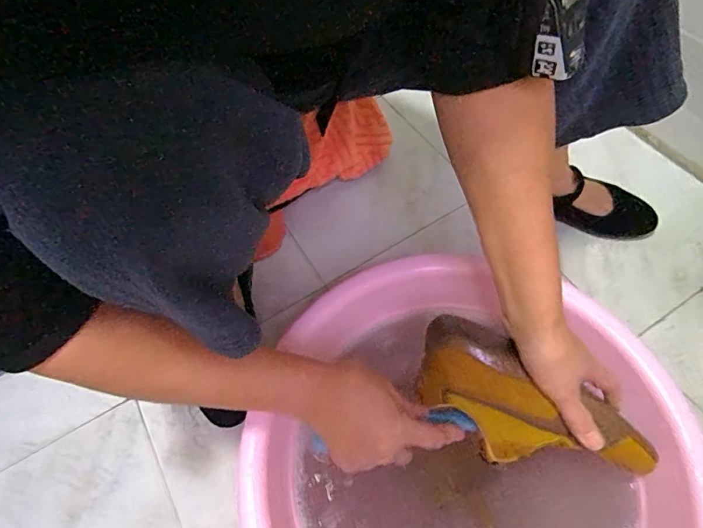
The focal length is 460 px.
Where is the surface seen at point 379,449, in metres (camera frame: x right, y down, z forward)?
(0.024, 0.157, 0.400)

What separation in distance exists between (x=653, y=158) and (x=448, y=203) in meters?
0.349

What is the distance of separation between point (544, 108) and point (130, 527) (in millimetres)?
620

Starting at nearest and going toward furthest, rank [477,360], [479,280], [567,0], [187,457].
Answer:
1. [567,0]
2. [477,360]
3. [479,280]
4. [187,457]

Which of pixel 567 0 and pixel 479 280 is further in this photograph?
pixel 479 280

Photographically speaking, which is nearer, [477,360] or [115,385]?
[115,385]

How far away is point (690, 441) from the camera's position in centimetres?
43.0

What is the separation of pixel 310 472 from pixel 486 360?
23.5cm

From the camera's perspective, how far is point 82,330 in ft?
1.041

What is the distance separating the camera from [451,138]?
36.9 cm

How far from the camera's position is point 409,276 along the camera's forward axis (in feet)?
1.674

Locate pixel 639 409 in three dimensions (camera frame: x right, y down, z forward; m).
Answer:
(0.286, 0.143, 0.464)

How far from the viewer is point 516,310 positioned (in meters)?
0.388

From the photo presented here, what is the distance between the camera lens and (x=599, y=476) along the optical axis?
489 millimetres

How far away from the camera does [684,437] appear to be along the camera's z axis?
43.4cm

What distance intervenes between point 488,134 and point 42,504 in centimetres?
66.1

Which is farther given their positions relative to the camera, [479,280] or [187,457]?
[187,457]

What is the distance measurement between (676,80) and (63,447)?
2.680 feet

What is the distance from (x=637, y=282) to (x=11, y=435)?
87.5 cm

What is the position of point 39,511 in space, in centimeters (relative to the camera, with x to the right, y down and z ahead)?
(-37.9, 30.0, 56.9)

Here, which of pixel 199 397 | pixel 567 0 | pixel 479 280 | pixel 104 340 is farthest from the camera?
pixel 479 280

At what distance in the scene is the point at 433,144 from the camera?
0.818 metres

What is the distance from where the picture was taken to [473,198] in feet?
1.251
